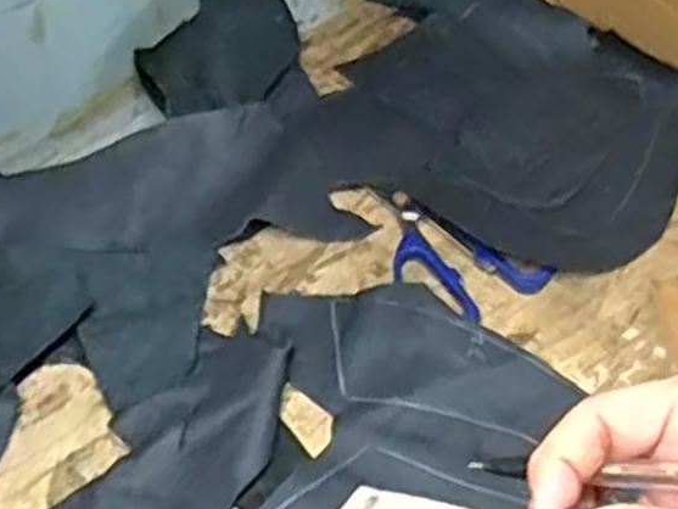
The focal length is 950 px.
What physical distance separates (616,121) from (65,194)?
1.175 ft

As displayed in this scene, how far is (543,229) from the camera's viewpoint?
1.918ft

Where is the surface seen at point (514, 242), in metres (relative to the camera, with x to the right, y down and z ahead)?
(0.110, -0.007, 0.584)

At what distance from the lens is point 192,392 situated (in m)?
0.528

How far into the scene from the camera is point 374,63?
70.3 centimetres

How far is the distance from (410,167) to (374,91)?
79 mm

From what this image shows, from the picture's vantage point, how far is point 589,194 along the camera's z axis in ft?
1.971

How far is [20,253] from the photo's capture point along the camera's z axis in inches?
22.64

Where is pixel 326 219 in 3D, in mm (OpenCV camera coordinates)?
(-6, -22, 619)

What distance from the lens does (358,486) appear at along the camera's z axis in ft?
1.591

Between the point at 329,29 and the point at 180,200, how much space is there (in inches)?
8.06

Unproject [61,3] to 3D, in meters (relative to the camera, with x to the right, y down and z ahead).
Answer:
(-0.165, -0.152, 0.616)

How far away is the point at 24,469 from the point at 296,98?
0.310 meters

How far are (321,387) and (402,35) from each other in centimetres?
31.2

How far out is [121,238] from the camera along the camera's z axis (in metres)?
0.596

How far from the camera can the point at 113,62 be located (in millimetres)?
663

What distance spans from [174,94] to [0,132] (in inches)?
4.32

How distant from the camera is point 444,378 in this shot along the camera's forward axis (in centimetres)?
52.0
